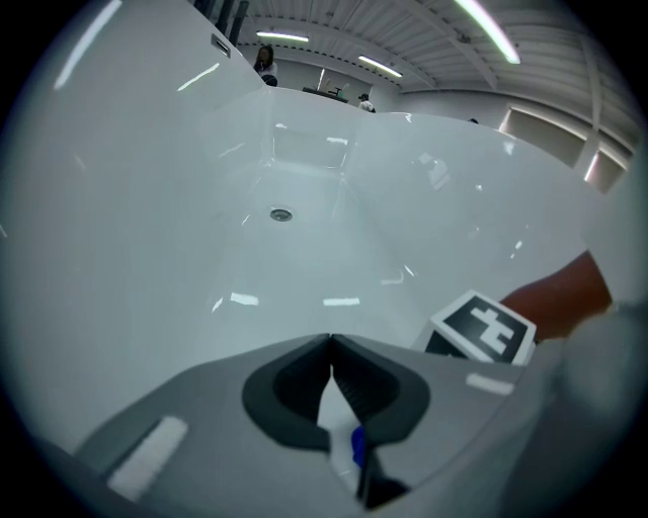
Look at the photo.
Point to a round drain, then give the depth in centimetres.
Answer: (280, 213), 48.3 cm
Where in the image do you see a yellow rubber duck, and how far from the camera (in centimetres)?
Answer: Yellow rubber duck not visible.
